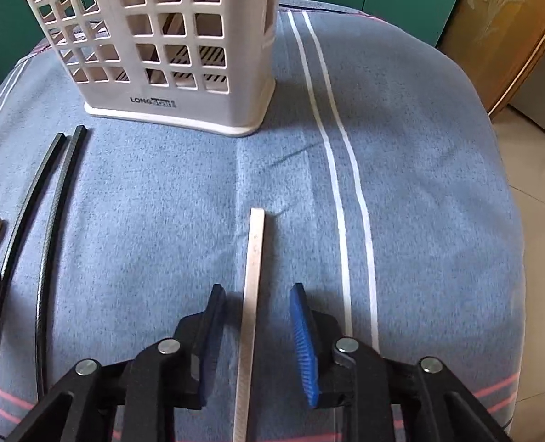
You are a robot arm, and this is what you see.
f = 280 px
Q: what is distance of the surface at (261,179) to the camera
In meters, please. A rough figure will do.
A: 0.15m
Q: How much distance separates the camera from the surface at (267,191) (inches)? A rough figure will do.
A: 6in
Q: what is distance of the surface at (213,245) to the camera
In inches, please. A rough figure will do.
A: 5in
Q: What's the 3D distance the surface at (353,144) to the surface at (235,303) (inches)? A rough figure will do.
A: 4in
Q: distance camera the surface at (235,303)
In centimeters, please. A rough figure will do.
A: 13cm
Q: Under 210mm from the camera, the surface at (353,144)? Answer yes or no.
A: Yes
